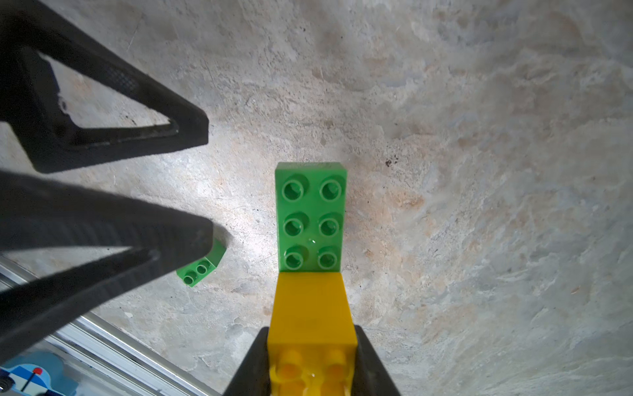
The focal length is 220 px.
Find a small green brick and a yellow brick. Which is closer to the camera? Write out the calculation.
Small green brick: at (192, 273), depth ~ 19.0 cm
Yellow brick: at (313, 343), depth ~ 7.7 cm
Depths: 7.7 < 19.0
Closer: yellow brick
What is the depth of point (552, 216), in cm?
21.6
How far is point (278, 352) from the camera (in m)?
0.08
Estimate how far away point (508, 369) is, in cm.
29.2
